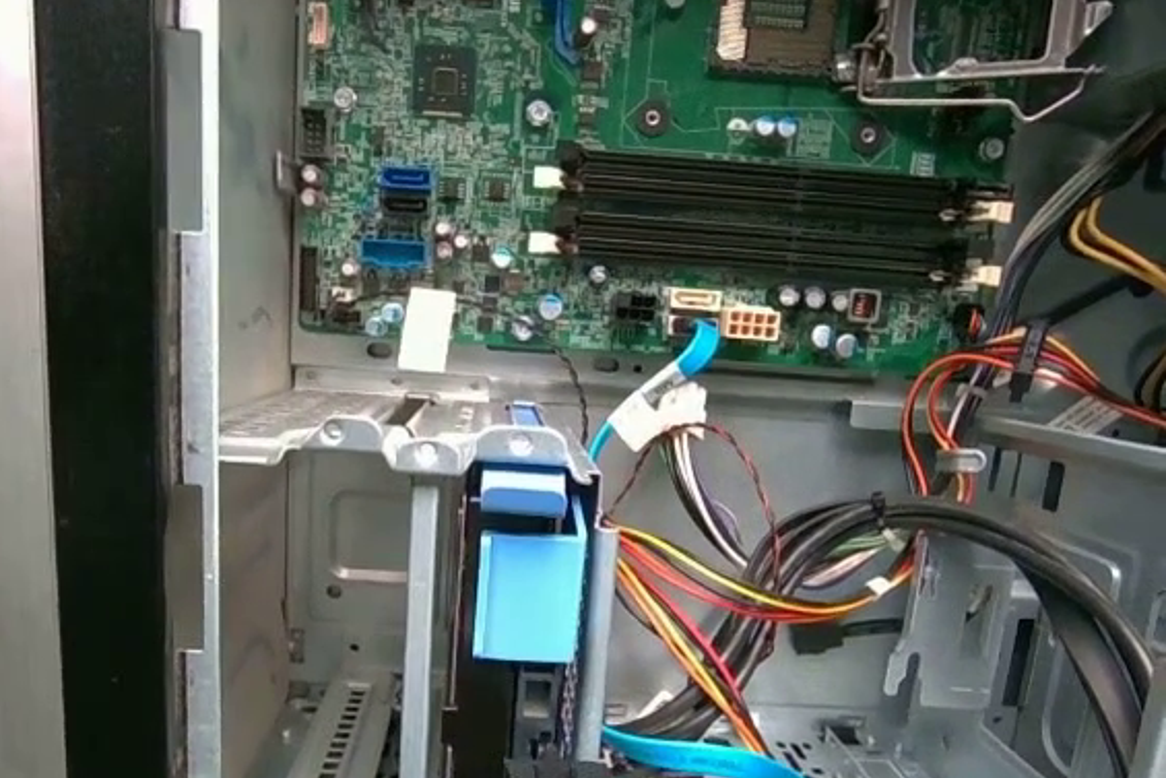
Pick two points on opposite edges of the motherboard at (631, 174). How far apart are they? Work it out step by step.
Real span ≈ 24.4 cm
Endpoints: (298, 174), (1003, 174)
Apparent span = 1003 − 298 = 705 px
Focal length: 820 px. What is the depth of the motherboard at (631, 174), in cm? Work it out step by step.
Distance from the camera = focal length × real span ÷ apparent span = 820 × 24.4 ÷ 705 = 28.4 cm
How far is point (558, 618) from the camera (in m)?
0.164
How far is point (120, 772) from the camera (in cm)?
15.1
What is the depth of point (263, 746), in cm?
26.5
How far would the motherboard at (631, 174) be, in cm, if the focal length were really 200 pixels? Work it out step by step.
Distance from the camera = focal length × real span ÷ apparent span = 200 × 24.4 ÷ 705 = 6.9 cm
